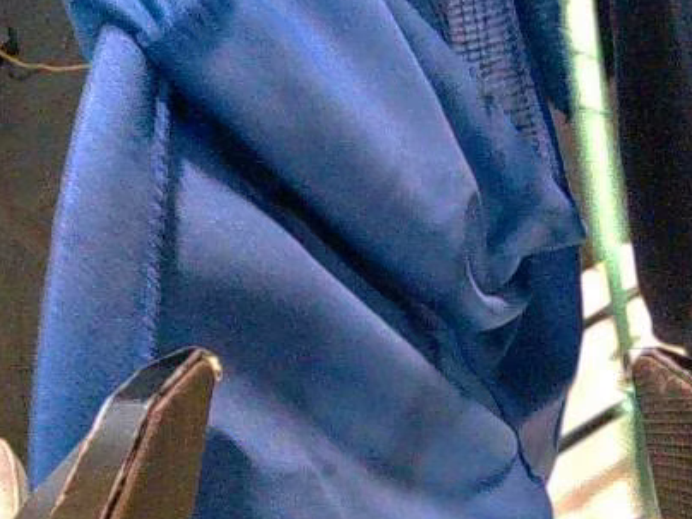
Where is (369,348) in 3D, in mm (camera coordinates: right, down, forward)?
(6, 22, 173)

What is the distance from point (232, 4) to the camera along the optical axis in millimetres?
126

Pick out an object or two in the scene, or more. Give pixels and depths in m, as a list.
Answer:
- blue cloth (334, 305): 0.158 m

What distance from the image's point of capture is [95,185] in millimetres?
111

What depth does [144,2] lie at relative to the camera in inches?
4.65

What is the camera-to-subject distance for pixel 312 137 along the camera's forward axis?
0.145 meters

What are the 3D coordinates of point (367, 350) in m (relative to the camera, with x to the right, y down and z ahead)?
(0.005, 0.023, 0.173)

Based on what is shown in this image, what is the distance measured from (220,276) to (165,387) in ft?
0.136

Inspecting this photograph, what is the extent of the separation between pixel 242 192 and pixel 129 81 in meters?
0.031

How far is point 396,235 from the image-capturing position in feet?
0.585

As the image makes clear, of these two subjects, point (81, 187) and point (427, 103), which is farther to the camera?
point (427, 103)

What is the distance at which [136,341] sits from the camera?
4.43 inches

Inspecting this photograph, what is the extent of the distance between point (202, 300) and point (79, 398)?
3.0 centimetres

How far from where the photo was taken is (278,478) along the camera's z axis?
14.1 cm

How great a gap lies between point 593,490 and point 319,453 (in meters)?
0.716

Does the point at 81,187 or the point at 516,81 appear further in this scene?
the point at 516,81

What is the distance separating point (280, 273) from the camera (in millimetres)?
140

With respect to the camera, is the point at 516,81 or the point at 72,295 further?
the point at 516,81
